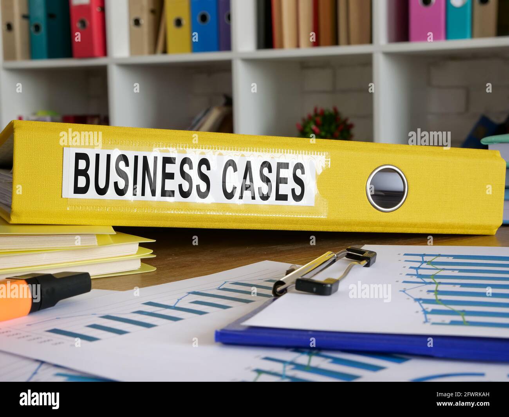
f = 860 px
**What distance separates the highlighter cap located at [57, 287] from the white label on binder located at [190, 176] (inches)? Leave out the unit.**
6.0

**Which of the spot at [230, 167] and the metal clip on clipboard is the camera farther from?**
spot at [230, 167]

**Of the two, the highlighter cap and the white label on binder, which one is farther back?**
white label on binder

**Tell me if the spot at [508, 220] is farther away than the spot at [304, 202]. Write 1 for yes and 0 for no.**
1

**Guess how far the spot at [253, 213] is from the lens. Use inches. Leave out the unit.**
23.7

